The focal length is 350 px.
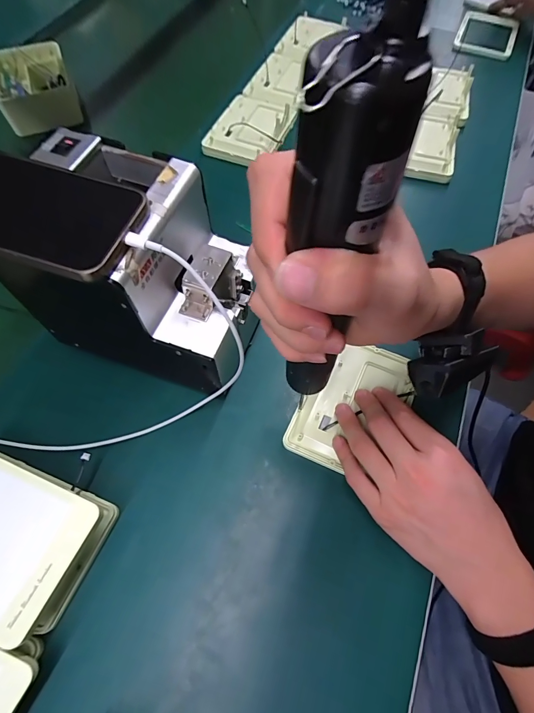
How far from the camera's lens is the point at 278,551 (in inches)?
11.13

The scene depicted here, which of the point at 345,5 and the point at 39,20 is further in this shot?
the point at 39,20

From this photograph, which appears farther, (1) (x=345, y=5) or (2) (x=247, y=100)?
(1) (x=345, y=5)

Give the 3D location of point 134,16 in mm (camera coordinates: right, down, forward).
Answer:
(-373, -952, 1137)

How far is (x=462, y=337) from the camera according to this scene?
23.5 cm

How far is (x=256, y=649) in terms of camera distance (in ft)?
0.80

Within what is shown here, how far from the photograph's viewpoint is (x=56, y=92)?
580mm

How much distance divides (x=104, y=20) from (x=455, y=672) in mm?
1656

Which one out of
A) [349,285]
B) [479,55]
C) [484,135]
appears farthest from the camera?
[479,55]

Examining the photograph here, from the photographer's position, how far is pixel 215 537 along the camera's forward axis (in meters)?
0.29

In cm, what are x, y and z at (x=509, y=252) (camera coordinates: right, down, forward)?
(21.4, -9.0, 31.4)

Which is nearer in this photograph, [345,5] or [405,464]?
[405,464]

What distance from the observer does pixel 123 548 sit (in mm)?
283

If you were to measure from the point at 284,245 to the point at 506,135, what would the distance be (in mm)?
642

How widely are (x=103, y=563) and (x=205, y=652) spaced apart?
106 millimetres

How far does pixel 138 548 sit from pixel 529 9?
1.04 m

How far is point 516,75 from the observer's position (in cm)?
64.9

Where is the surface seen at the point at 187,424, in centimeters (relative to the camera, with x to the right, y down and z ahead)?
(-7.5, 6.7, 33.6)

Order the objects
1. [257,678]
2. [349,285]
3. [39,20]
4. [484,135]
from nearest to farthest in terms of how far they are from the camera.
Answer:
1. [349,285]
2. [257,678]
3. [484,135]
4. [39,20]

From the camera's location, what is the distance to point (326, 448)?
0.31m

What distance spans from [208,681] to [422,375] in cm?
26.8

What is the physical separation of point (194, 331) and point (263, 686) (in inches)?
10.65

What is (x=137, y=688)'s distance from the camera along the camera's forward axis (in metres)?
0.24
